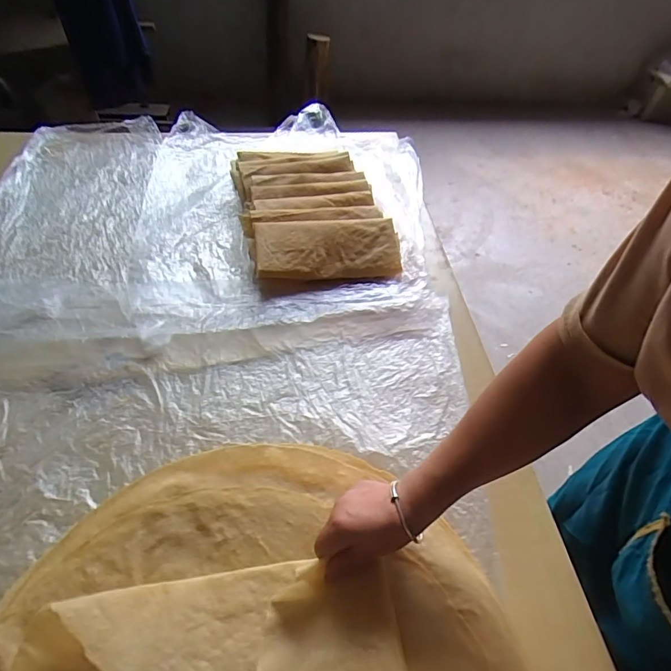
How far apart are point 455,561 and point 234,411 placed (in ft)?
1.174

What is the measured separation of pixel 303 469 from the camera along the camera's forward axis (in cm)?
54.4

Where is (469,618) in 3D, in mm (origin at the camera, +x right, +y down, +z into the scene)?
(138, 290, 447)

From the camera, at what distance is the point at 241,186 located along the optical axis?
96.0 centimetres

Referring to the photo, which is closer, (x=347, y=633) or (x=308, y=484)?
(x=347, y=633)

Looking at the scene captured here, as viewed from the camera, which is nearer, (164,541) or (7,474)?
(164,541)

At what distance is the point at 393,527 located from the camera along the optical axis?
1.460ft

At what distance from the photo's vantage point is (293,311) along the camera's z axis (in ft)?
2.493

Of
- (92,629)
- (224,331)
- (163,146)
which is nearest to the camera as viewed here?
(92,629)

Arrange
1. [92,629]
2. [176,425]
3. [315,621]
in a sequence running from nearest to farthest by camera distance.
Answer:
[92,629]
[315,621]
[176,425]

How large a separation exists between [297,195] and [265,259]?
22.1 cm

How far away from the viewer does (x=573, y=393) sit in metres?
0.361

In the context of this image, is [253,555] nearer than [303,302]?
Yes

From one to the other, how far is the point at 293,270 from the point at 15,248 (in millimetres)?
573

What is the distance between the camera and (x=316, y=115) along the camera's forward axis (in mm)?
1247

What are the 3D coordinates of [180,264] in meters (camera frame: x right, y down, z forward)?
(-0.304, -0.139, 0.854)

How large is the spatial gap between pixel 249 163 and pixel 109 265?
1.235ft

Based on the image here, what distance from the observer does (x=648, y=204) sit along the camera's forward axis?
2354 millimetres

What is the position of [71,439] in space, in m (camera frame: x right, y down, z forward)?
(-0.373, 0.147, 0.615)

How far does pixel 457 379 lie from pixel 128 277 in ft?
2.077

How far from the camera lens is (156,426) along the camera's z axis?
63.4 centimetres

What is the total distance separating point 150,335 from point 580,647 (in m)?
0.708

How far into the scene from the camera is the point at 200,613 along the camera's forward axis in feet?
1.433
